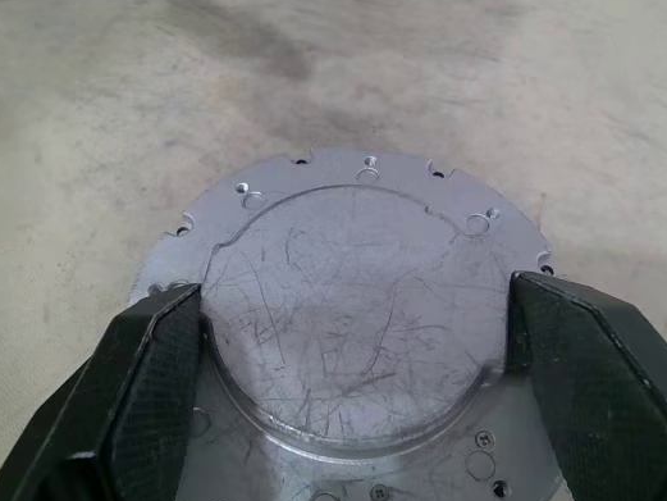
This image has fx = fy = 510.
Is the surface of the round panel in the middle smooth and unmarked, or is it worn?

It is worn, with many scratches across it.

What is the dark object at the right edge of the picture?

A black gripper finger

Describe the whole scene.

A grey metal plate with a scratched round middle, small notches and holes around its rim, and a few screws is seen from above. Two black gripper fingers reach in from the left and right. Behind it is a pale beige surface with some darker smudges.

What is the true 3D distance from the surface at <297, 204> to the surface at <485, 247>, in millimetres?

Approx. 41 millimeters

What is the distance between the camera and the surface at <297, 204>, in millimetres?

Approx. 111 millimeters

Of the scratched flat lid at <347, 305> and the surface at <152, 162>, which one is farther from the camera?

The surface at <152, 162>

